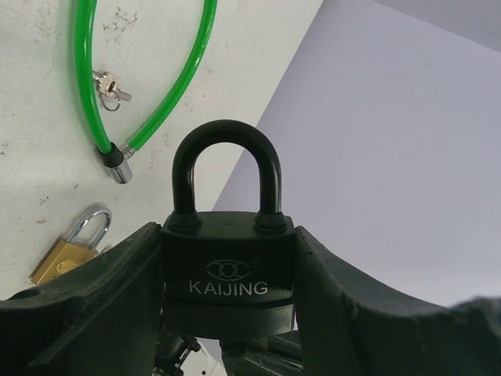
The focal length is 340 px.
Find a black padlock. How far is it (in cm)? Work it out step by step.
Position in the image: (228, 248)
Endpoints: (228, 120), (228, 339)
Size in pixels = 339 - 120 = 219 px
Real size ≈ 8.8 cm
Depth = focal length · real size / size in pixels = 340 · 8.8 / 219 = 13.7 cm
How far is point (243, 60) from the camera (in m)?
0.53
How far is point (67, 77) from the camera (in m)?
0.26
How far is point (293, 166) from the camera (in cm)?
81.1
